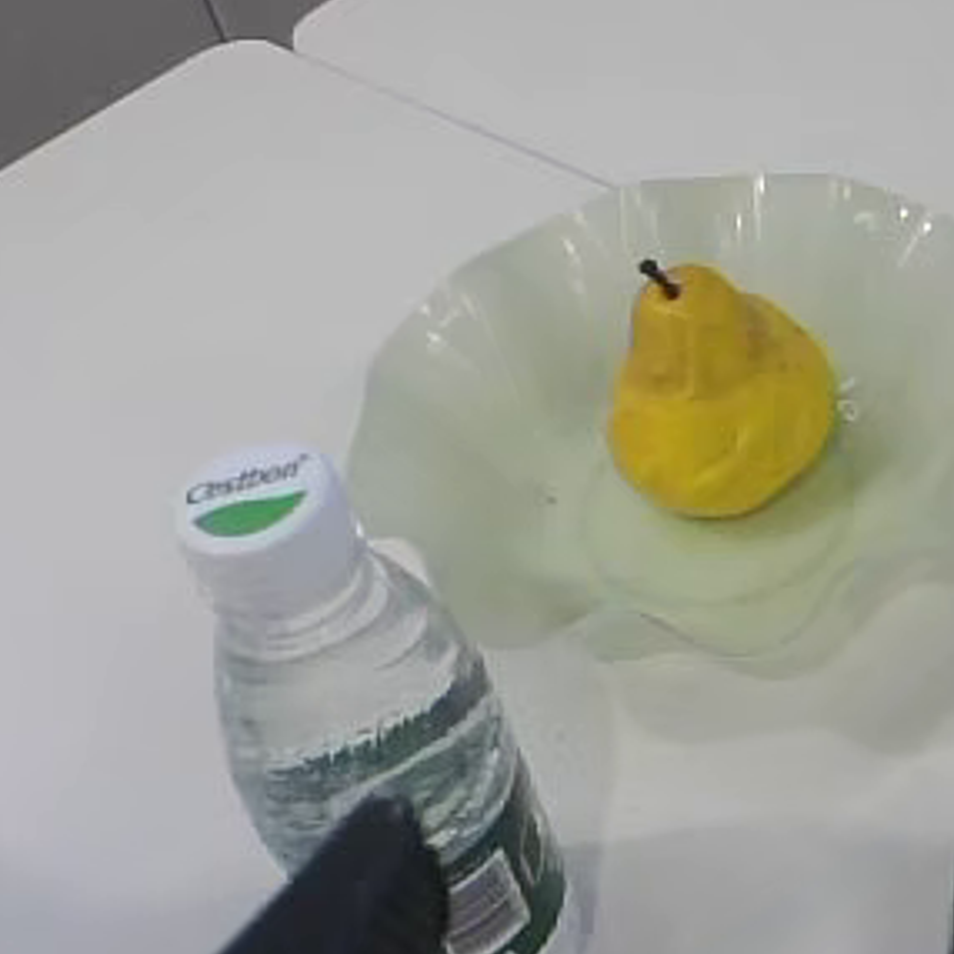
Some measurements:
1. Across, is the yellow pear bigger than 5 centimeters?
yes
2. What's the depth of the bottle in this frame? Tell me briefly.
Estimated at 33.4 centimeters.
